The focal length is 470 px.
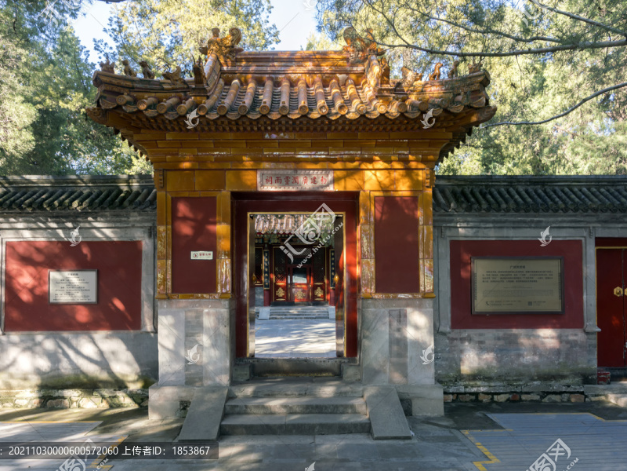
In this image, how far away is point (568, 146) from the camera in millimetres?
15127

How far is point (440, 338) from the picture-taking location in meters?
7.82

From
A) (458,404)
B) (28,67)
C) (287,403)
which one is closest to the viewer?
(287,403)

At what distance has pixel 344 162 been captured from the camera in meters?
6.86

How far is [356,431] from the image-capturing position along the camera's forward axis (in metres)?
6.09

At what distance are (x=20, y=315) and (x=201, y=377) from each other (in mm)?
3487

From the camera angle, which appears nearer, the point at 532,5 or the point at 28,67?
the point at 532,5

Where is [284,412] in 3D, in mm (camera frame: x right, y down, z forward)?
(-399, 2395, 6377)

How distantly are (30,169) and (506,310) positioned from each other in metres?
15.5

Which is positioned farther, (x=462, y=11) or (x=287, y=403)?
(x=462, y=11)

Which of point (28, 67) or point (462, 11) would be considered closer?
point (462, 11)

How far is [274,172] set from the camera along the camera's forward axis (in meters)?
6.84

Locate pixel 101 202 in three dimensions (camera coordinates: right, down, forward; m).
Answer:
(-3.53, -0.56, 7.82)

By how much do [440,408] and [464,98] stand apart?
4.28 meters

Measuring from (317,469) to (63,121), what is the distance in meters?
16.4

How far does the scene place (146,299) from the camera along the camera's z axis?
7760 millimetres

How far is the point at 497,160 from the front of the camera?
17.5 metres

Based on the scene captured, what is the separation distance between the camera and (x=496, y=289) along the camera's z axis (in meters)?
7.83

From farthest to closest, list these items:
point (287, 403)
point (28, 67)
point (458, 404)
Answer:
1. point (28, 67)
2. point (458, 404)
3. point (287, 403)

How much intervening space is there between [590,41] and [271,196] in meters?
5.14

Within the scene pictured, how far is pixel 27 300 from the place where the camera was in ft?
25.4

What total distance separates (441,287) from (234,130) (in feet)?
13.7

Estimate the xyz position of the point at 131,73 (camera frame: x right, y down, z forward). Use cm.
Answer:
(-242, -215, 623)
